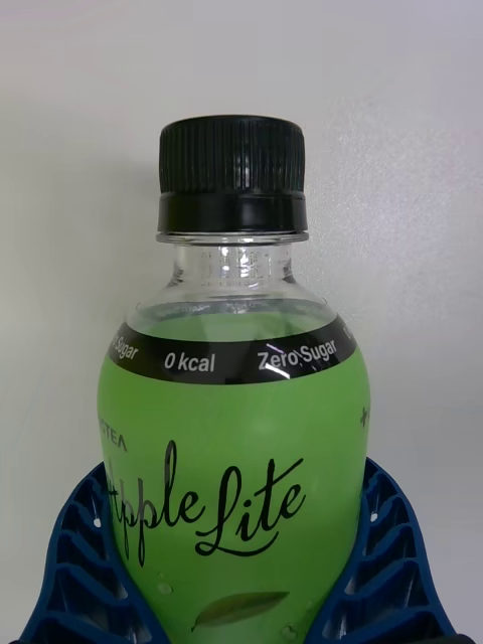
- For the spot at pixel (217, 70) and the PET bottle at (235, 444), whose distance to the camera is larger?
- I'd go with the spot at pixel (217, 70).
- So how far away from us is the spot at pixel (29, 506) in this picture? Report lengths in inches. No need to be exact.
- Estimated at 7 inches.
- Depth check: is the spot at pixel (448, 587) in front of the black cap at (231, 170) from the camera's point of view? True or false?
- false
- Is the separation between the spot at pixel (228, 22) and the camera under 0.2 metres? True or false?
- true
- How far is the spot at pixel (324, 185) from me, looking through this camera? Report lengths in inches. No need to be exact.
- Looks like 6 inches.
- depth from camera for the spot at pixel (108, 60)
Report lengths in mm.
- Somewhere near 135 millimetres.
